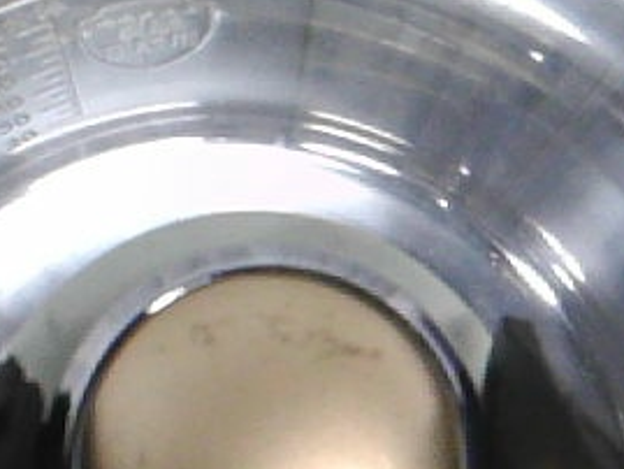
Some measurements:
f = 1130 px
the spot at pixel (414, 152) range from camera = 20 centimetres.
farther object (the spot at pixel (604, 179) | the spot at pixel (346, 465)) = The spot at pixel (604, 179).
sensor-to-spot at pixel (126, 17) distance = 19 centimetres.
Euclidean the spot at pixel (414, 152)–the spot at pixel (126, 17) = 6 centimetres.
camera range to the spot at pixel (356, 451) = 11 centimetres.
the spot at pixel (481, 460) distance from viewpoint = 11 centimetres.
